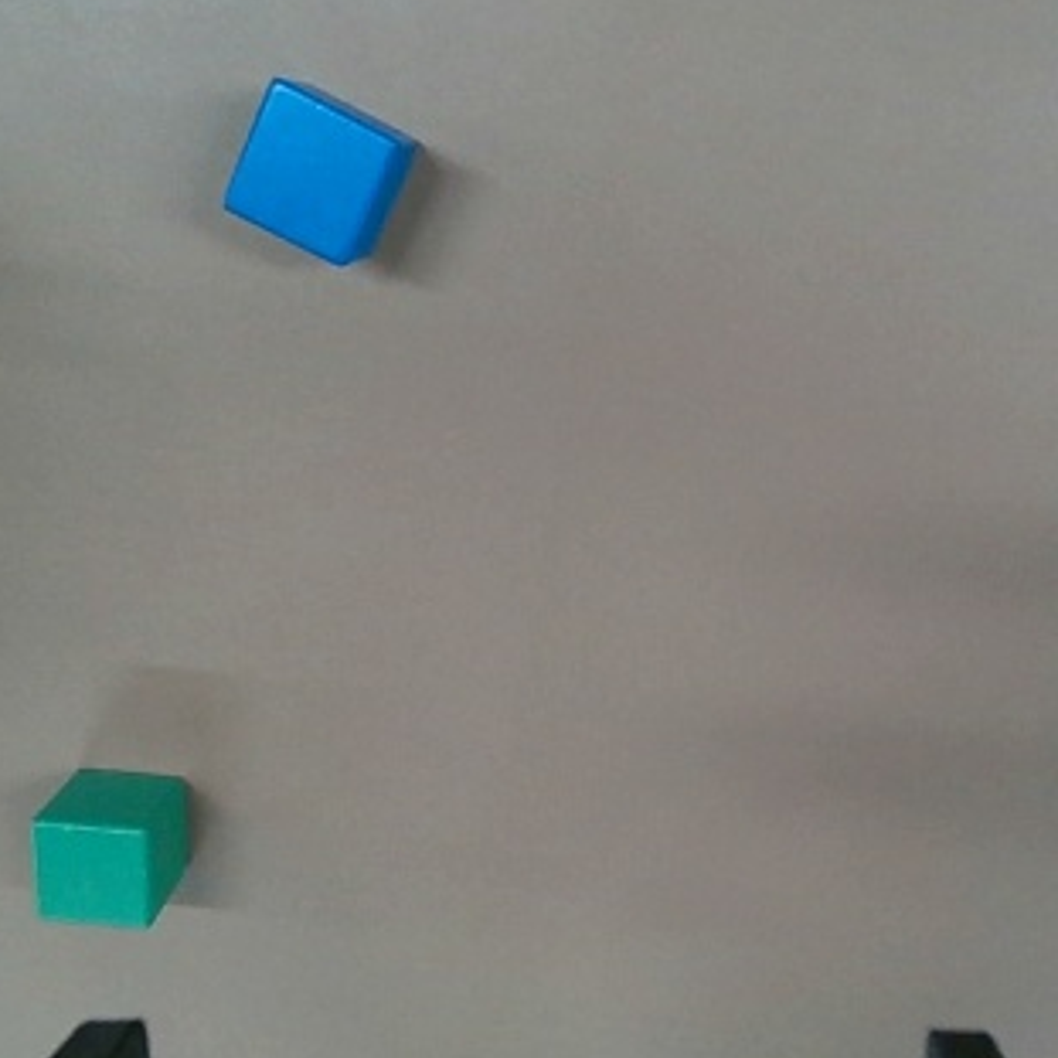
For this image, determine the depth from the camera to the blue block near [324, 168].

roughly 46.7 centimetres

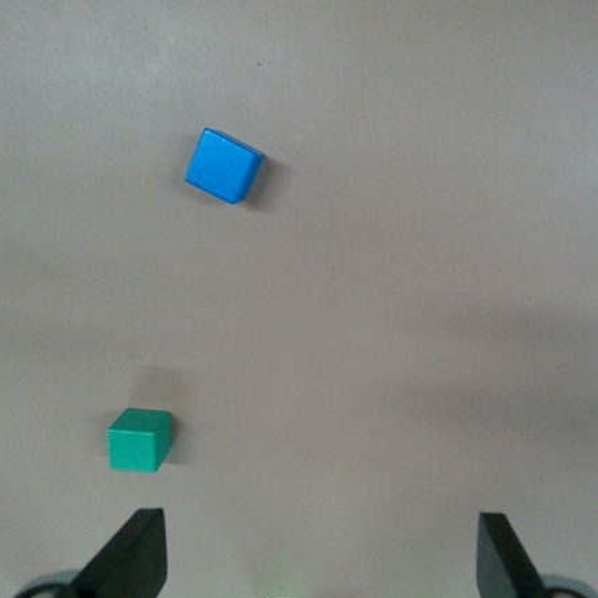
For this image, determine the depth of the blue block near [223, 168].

roughly 46.7 centimetres

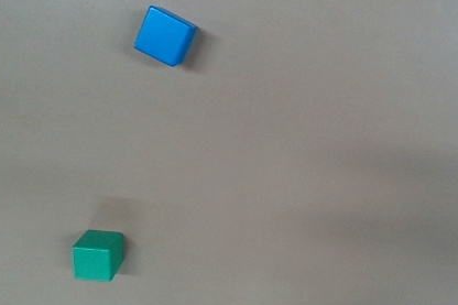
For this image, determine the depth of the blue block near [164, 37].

roughly 46.7 centimetres

